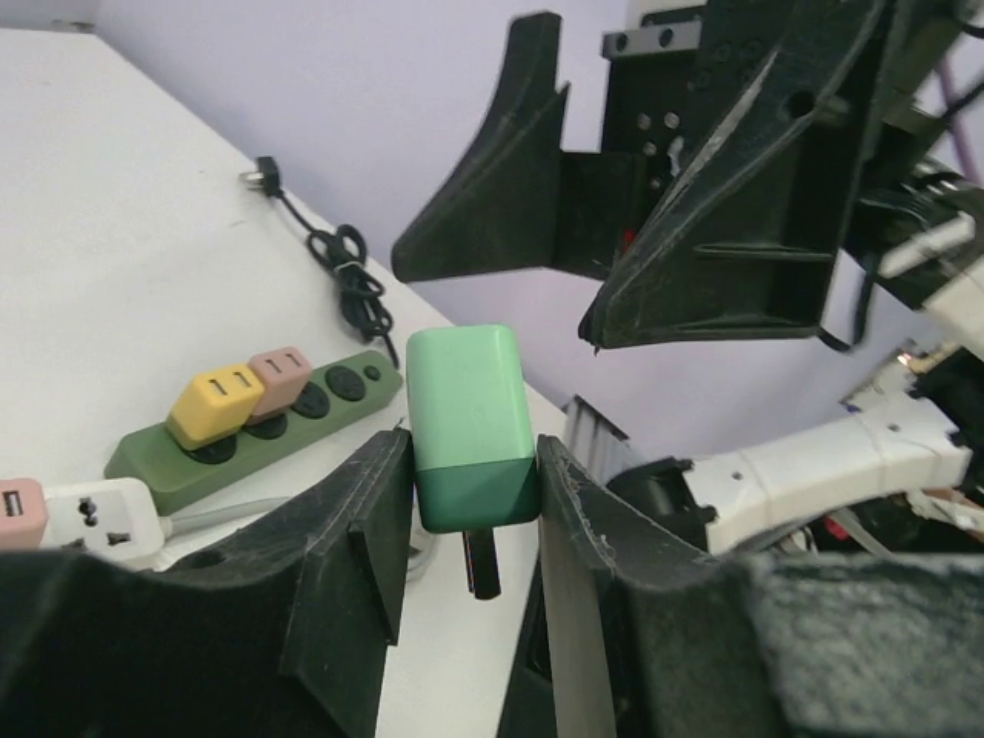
x, y, z in millimeters of the teal plug relative to the camera (x right, y down, z forward)? Answer: [-7, 4, 131]
